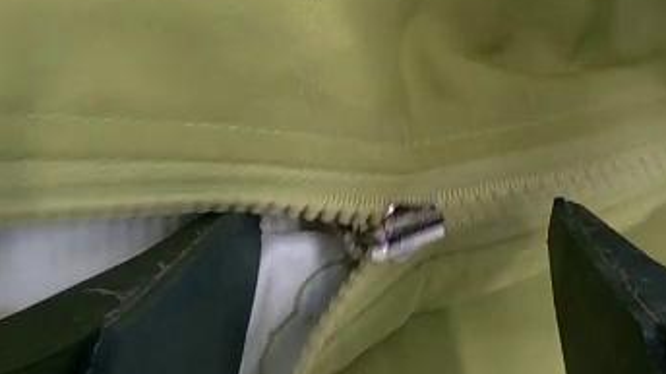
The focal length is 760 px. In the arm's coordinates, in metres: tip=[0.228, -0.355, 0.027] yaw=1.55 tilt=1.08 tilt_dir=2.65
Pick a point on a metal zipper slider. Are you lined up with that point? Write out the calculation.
Metal zipper slider: pixel (403, 229)
Spot straight below the gripper: (402, 221)
Gap right in the image ~ 0.000 m
Gap up in the image ~ -0.002 m
Image right, in the arm's axes = (cos(yaw), sin(yaw)) = (cos(1.55), sin(1.55)) = (0.021, 1.000)
Image up, in the arm's axes = (-sin(yaw), cos(yaw)) = (-1.000, 0.021)
Move = gap right * image right + gap up * image up = 0.000 * (0.021, 1.000) + (-0.002) * (-1.000, 0.021) = (0.002, 0.000) m
Target = tip + move = (0.228, -0.355) + (0.002, 0.000) = (0.230, -0.355) m
Length of the move = sqrt(0.002**2 + 0.000**2) = 0.002 m
Lined up (within 0.02 m)? 0.002 < 0.02, so yes
